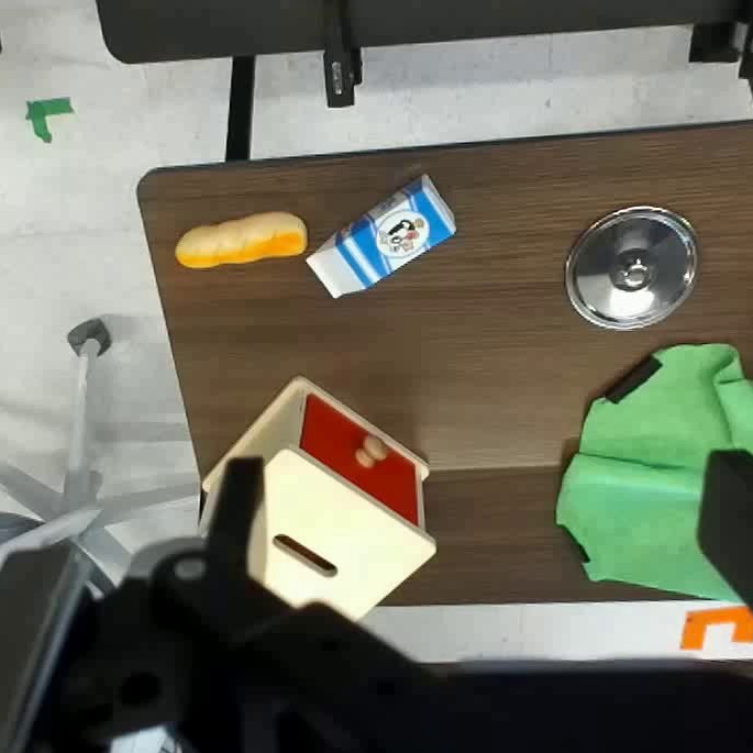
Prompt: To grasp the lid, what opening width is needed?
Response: Something like 3.8 inches.

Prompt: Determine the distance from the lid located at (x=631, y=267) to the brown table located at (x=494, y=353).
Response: roughly 4.8 inches

